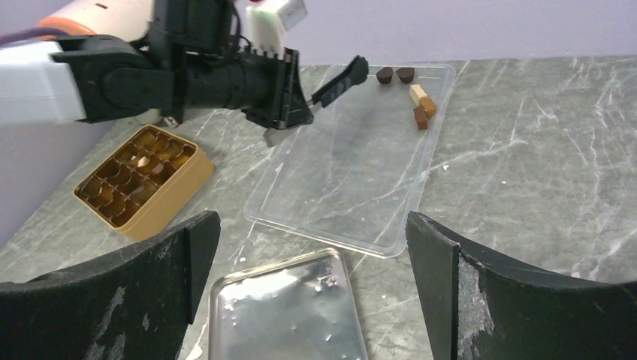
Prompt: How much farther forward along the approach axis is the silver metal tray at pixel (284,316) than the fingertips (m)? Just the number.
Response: 0.044

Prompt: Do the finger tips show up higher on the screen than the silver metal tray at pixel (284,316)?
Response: yes

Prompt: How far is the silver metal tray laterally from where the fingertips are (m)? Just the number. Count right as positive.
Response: -0.043

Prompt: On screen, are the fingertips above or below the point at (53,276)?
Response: above

